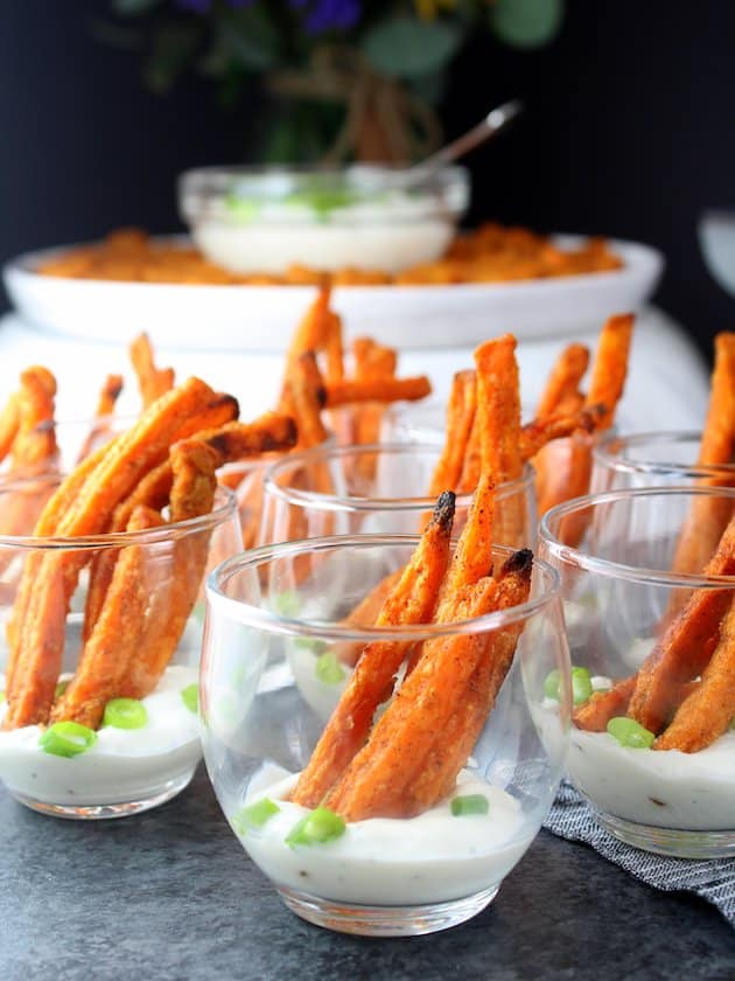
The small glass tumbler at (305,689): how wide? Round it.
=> Around 3 inches
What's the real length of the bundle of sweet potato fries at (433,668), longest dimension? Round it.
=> Around 4 inches
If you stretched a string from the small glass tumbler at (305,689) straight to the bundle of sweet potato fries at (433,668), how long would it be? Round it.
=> Around 1 inch
